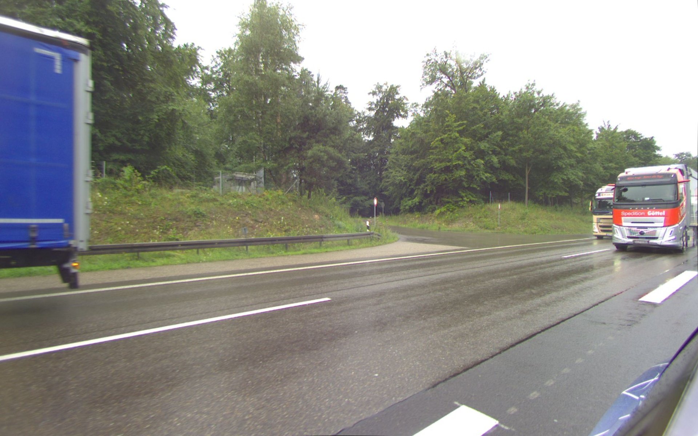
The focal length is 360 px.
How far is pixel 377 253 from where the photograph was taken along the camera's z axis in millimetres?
14787

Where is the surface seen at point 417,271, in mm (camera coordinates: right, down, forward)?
(1933, 1486, 9597)

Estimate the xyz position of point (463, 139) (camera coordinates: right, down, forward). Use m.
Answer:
(13.39, -8.03, 40.46)

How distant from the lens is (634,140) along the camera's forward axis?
6351 cm

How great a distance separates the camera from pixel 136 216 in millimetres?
14090

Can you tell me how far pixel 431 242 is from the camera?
20300 millimetres

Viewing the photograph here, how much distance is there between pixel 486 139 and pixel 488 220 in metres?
9.45

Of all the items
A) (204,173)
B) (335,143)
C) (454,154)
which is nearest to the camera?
(335,143)

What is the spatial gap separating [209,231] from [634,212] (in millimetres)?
18881

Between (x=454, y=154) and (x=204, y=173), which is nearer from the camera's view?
(x=204, y=173)

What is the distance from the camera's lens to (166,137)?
67.2 ft

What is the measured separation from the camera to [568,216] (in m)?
39.4

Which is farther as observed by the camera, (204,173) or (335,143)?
(204,173)

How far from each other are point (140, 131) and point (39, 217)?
585 inches

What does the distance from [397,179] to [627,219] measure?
102ft

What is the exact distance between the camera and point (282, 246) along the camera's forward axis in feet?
53.3

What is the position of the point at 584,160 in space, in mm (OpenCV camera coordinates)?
(31528, -6718, 47341)

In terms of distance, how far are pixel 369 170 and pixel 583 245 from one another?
51960 mm

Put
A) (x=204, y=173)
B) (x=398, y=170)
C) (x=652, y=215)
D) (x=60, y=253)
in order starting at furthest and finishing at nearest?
(x=398, y=170)
(x=204, y=173)
(x=652, y=215)
(x=60, y=253)

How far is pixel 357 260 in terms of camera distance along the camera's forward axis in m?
12.3

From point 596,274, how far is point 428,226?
27.4 meters

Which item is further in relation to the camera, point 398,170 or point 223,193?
point 398,170

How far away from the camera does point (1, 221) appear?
4.58 m
